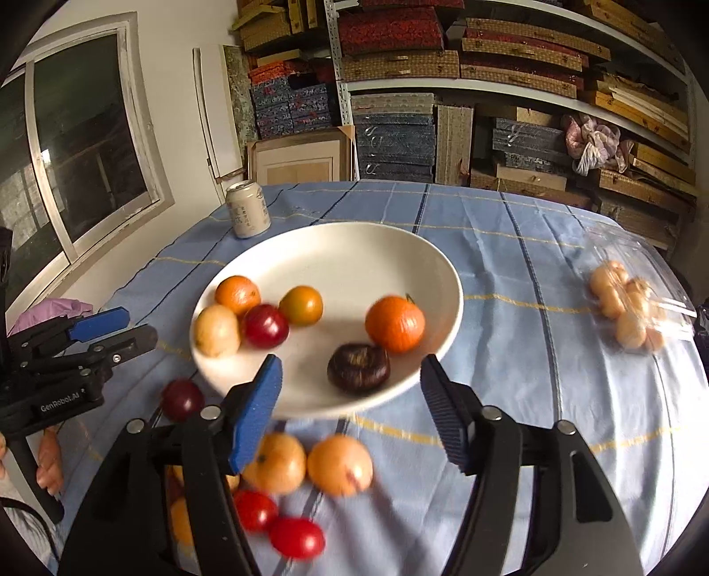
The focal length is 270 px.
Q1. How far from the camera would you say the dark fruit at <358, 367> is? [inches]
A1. About 7.0 in.

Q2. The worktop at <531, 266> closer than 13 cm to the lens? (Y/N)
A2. N

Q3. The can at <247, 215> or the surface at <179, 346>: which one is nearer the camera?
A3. The surface at <179, 346> is closest.

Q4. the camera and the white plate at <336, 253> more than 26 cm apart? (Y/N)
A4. Y

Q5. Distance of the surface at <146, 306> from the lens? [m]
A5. 0.322 m, roughly.

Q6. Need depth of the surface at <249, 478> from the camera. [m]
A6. 0.130 m.

